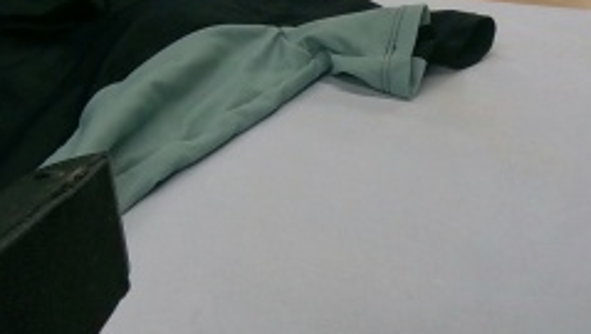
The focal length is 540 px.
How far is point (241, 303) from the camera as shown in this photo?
0.181m

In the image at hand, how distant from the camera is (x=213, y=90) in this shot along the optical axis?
28.4 centimetres

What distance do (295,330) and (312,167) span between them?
0.089 m

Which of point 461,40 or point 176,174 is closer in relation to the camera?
point 176,174

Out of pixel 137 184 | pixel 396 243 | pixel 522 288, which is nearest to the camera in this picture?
pixel 522 288

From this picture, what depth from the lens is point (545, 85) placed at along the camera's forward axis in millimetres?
283

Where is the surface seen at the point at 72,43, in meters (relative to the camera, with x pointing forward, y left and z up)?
(0.337, 0.131, 0.074)

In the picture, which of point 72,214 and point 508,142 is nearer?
point 72,214

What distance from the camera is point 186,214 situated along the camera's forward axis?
0.733ft

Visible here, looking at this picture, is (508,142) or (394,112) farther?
(394,112)

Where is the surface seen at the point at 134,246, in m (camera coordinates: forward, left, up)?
(0.211, 0.060, -0.030)

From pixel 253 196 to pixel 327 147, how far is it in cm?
4.7

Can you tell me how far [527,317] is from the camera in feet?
0.523

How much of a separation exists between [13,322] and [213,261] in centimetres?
13.6

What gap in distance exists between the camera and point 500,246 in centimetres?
18.7

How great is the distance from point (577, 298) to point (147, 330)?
0.454ft

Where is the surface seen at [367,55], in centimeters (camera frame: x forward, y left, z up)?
(29.2, -4.0, 6.0)

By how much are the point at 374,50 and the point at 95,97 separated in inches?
5.61

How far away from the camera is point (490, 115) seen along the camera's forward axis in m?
0.263

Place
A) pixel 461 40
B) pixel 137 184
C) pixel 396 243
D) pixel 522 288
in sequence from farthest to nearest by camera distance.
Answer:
pixel 461 40, pixel 137 184, pixel 396 243, pixel 522 288

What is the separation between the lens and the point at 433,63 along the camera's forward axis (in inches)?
12.33

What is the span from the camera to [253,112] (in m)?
0.275

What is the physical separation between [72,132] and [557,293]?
0.216 m
